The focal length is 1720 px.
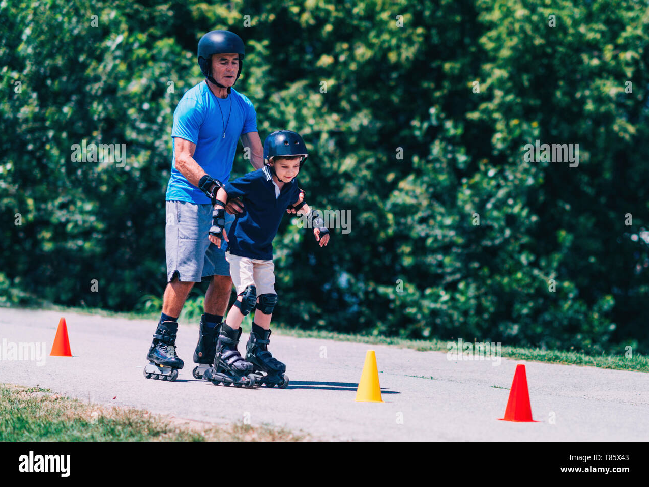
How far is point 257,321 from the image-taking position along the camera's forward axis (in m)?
12.8

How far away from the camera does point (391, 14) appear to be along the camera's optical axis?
31250mm

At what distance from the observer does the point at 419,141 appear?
33.5 metres

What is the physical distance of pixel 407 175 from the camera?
3384 centimetres

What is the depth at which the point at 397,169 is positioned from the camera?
109ft

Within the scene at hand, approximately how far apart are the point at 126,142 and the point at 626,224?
9781 mm

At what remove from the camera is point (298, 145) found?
12.6 metres

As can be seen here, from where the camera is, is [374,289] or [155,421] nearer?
[155,421]

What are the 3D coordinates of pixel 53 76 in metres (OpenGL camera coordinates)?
(-4.87, 3.01, -30.97)

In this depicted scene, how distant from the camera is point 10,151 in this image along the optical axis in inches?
1227

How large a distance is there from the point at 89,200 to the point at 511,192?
25.1 feet

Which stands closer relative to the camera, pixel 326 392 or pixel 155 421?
pixel 155 421

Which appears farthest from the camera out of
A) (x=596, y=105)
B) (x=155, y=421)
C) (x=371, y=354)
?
(x=596, y=105)

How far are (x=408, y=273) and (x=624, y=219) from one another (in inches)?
176

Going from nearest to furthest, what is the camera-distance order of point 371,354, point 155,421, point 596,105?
1. point 155,421
2. point 371,354
3. point 596,105

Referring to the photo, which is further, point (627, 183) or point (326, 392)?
point (627, 183)

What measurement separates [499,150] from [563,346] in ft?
14.0

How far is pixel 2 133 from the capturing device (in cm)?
3081

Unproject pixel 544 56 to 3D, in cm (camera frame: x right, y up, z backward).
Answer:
(389, 330, -3034)

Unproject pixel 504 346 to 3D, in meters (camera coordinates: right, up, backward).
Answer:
(2.32, -1.33, -22.17)

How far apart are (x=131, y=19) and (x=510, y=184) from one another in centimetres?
868

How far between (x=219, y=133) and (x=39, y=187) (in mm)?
18796

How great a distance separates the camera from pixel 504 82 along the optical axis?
30.3m
